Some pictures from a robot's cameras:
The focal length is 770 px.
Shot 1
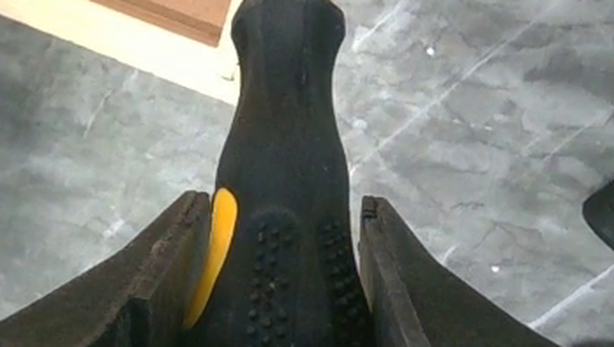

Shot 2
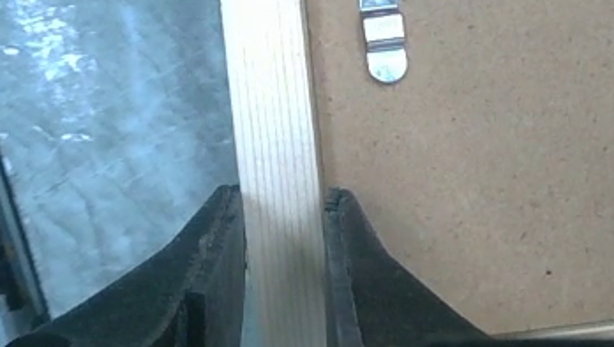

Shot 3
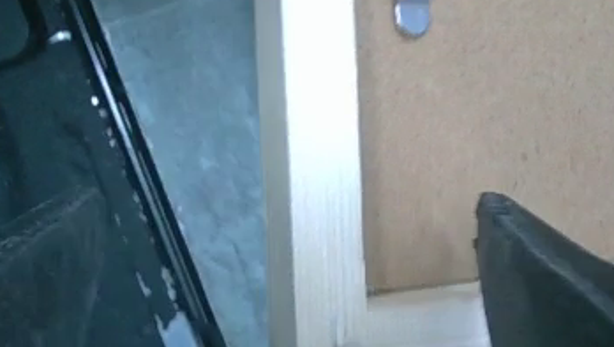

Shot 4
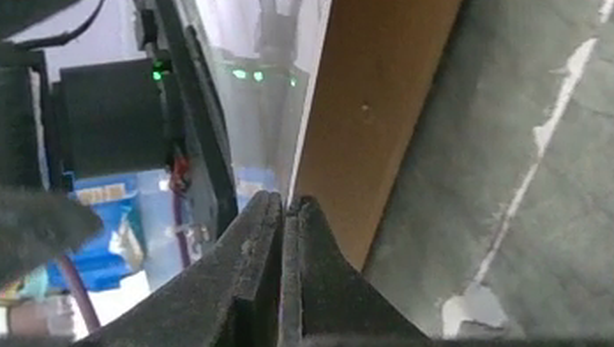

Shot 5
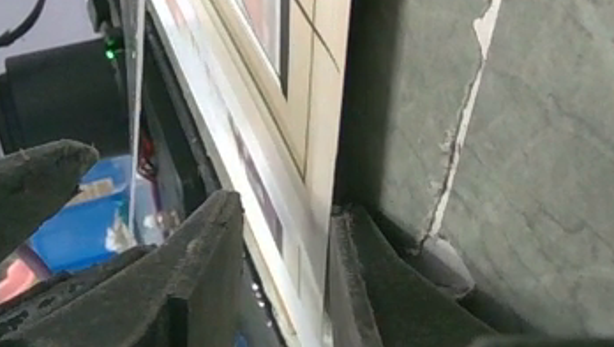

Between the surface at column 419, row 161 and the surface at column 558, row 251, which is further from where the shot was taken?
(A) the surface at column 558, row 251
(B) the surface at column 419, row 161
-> B
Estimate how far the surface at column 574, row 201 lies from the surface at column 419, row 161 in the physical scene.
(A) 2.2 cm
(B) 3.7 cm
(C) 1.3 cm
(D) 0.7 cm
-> B
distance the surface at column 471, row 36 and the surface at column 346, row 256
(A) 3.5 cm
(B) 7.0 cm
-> A
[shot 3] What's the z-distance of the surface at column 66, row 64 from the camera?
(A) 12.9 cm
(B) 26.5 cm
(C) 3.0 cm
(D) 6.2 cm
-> B
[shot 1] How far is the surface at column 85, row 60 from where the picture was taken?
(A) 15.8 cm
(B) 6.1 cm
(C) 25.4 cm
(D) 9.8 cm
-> C
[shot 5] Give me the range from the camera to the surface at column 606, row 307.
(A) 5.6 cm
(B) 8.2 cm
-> B
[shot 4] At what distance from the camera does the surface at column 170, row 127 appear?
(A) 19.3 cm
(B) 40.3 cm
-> B
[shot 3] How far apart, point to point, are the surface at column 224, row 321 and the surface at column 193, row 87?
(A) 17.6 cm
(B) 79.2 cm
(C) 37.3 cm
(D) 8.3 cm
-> D
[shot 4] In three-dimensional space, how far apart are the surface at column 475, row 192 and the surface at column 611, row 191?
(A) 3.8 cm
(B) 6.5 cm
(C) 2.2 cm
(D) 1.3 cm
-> A
